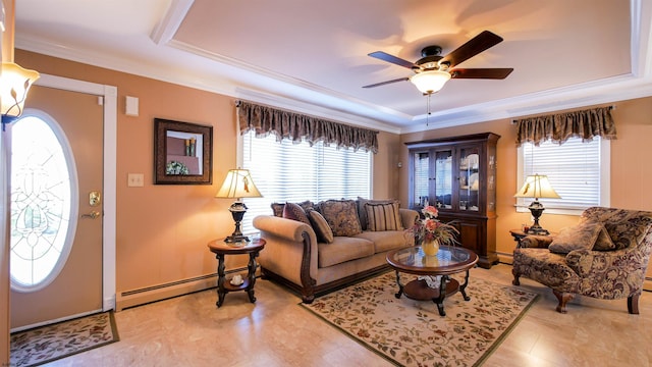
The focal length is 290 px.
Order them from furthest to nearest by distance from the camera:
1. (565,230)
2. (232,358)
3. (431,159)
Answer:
(431,159) → (565,230) → (232,358)

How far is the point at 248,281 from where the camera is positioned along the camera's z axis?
304 centimetres

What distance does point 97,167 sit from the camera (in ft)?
8.86

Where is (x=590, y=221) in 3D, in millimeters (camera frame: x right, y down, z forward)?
(2879, 416, 3141)

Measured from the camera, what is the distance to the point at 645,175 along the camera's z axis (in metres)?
3.42

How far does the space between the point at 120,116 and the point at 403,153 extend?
4728 mm

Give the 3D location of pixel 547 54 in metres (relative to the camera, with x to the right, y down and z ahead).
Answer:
(2.06, -1.20, 2.69)

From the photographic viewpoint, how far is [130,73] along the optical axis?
2.87 m

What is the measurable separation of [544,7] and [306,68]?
201 centimetres

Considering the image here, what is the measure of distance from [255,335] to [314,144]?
2.80 metres

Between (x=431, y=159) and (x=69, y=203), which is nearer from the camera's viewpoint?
(x=69, y=203)

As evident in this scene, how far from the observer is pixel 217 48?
103 inches

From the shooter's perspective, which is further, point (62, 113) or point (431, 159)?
point (431, 159)

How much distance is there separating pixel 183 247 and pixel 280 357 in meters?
1.77

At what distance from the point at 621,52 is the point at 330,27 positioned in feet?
8.79

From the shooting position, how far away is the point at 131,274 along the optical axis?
2867 mm

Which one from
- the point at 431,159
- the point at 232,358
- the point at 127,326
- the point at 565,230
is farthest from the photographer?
the point at 431,159

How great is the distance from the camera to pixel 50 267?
2.51 metres

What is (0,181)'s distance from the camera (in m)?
1.24

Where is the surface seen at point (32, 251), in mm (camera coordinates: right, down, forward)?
(-2504, 577, 2457)

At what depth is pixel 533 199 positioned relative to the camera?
4.29 meters

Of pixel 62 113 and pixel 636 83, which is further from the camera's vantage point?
pixel 636 83

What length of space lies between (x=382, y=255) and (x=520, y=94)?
2828 mm
